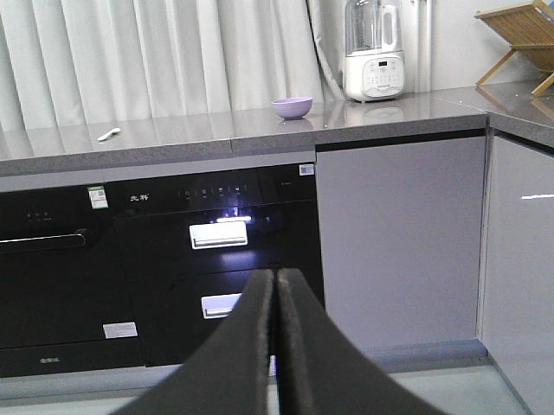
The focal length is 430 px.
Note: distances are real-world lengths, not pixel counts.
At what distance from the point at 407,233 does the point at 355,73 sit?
2.097 feet

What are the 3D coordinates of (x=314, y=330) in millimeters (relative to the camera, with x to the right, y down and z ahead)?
(7, 27, 86)

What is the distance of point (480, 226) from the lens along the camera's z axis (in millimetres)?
1264

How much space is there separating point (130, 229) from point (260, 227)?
14.96 inches

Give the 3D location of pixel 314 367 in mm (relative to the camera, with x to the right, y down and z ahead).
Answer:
(6, 29, 73)

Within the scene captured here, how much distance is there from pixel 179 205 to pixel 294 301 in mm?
1181

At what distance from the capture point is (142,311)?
4.445 feet

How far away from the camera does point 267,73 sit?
174.9 centimetres

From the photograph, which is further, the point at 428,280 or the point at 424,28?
the point at 424,28

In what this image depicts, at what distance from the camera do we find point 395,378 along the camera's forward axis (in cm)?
141.6

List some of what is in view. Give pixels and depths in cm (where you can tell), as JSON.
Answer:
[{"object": "small glossy lavender bowl", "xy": [292, 107], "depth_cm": 134.2}, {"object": "short pale plastic spoon", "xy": [109, 133]}]

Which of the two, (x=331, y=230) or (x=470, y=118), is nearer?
(x=470, y=118)

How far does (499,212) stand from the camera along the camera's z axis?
115.8cm

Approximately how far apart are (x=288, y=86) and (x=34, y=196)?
102.0cm

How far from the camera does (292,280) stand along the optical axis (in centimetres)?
11.0

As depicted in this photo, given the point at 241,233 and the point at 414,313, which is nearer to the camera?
the point at 241,233

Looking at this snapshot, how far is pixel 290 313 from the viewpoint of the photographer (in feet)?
0.31

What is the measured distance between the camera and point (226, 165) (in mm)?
1205
